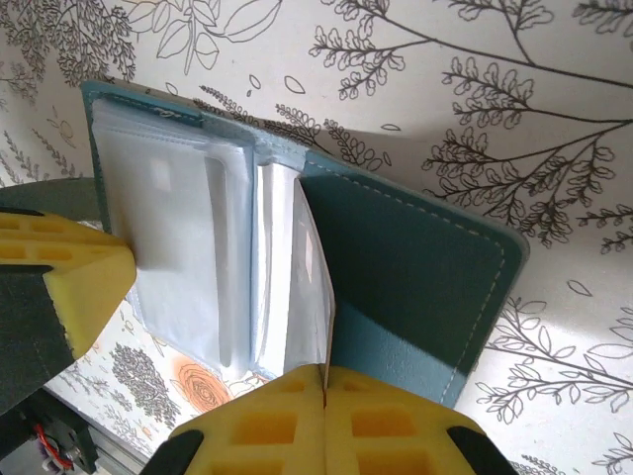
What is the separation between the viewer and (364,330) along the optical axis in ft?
0.392

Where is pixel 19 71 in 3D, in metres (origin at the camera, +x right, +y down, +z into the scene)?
(-0.130, -0.072, 0.165)

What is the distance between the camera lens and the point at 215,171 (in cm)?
12.0

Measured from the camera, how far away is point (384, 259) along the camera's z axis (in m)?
0.108

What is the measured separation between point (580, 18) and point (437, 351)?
8.5 centimetres

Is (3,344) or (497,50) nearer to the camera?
(497,50)

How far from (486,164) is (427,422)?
2.24 inches

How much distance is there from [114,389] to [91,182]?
6.36 inches

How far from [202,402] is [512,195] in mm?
186

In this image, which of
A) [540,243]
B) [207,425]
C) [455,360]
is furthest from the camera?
[455,360]

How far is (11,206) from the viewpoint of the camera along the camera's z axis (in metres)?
0.157

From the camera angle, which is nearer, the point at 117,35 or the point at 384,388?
the point at 384,388

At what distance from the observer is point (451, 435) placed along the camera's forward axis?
0.060m

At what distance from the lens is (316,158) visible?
0.355 feet

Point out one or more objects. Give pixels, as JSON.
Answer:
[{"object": "thin pale sheet", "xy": [318, 298]}]

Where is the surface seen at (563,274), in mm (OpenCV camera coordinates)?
(57, 9, 90)

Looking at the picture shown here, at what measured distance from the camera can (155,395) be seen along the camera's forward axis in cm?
23.1

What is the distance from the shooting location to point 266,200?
12.2cm
